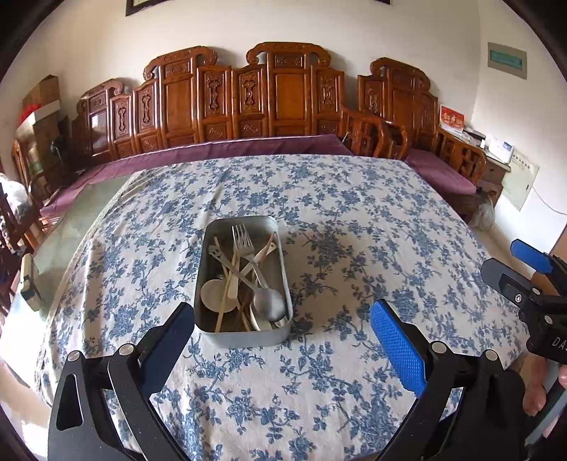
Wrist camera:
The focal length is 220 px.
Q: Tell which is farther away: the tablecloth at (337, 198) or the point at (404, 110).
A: The point at (404, 110).
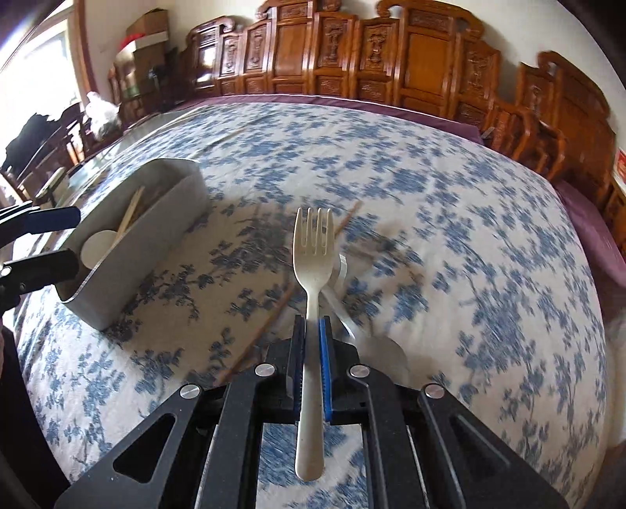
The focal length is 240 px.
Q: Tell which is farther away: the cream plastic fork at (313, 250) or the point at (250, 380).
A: The cream plastic fork at (313, 250).
